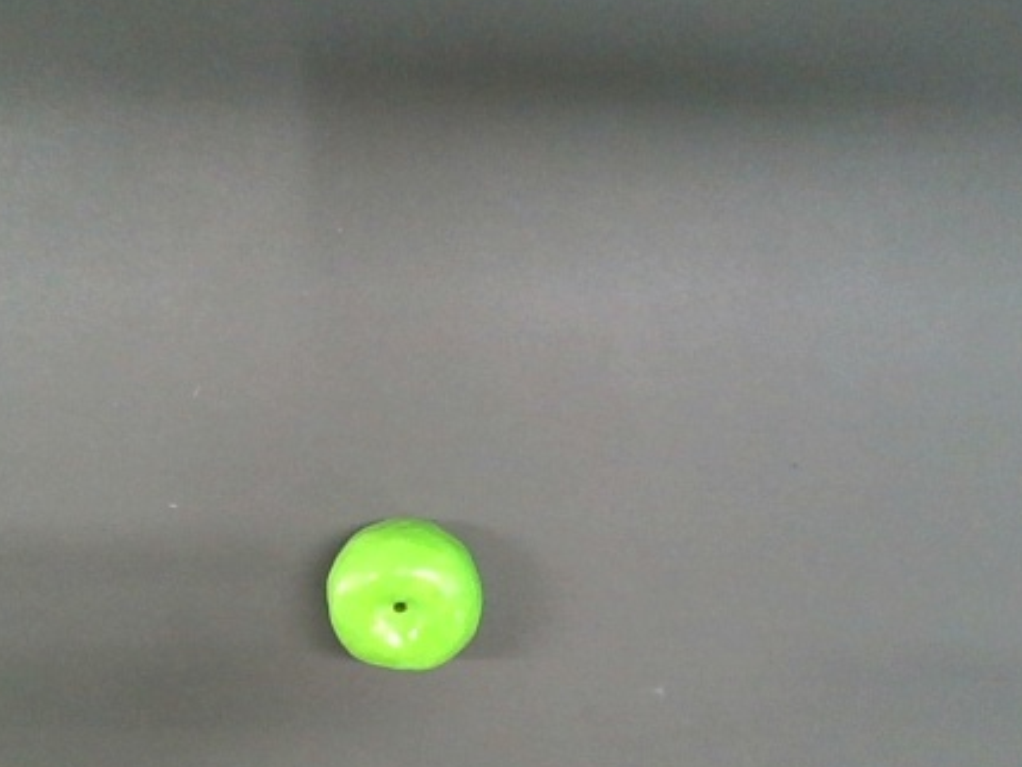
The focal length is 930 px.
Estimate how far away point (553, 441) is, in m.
0.50
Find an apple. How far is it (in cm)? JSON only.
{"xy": [403, 584], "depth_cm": 44.7}
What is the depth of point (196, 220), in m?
0.48
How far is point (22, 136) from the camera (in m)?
0.47
